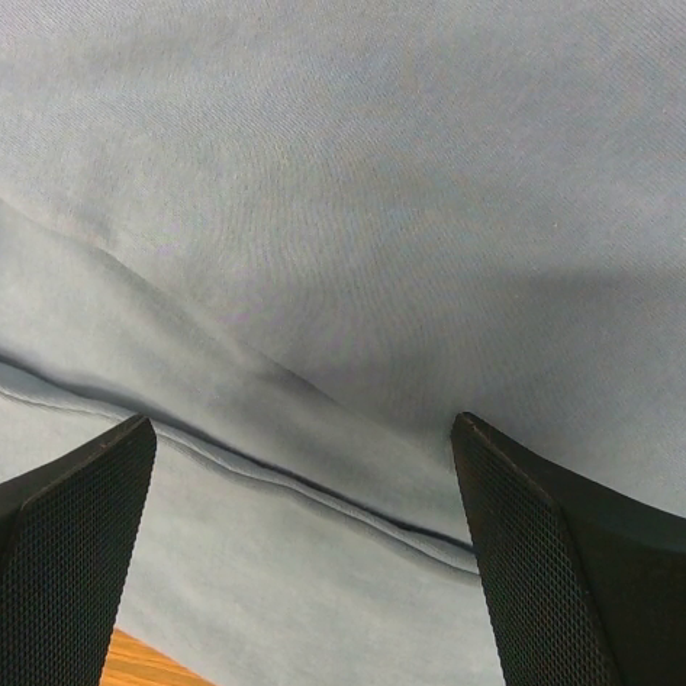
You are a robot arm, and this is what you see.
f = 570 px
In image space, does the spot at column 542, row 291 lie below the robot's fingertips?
No.

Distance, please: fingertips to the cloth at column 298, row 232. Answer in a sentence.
The distance separating the cloth at column 298, row 232 from the fingertips is 2.0 inches.

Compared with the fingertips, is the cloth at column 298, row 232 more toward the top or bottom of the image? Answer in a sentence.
The cloth at column 298, row 232 is closer to the top edge than the fingertips.

